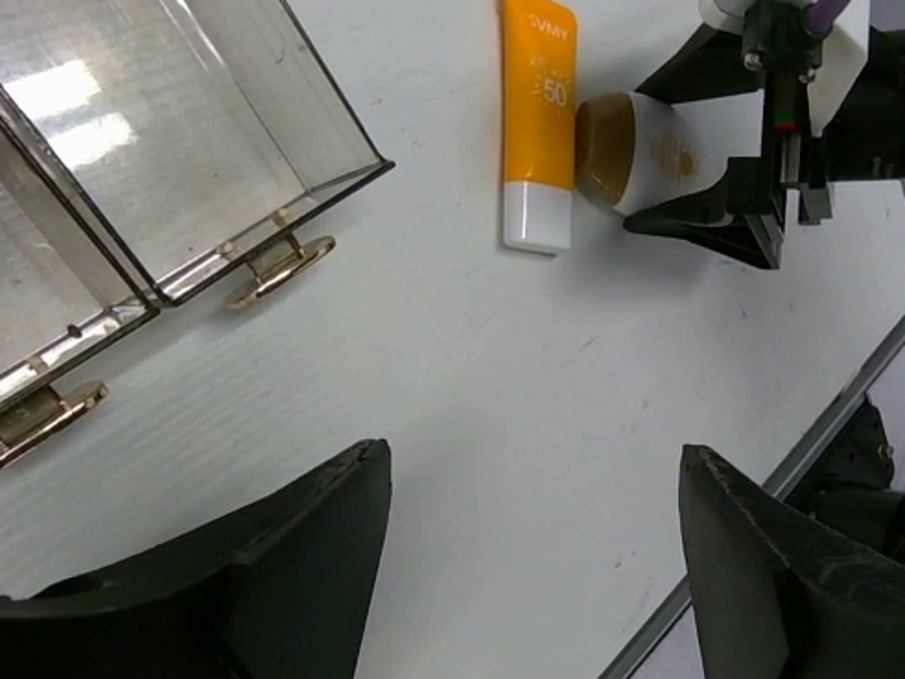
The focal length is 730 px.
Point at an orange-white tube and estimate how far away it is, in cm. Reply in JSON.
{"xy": [537, 24], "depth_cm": 32.0}
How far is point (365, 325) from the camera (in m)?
0.290
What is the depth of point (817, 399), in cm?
50.2
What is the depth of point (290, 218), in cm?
22.4
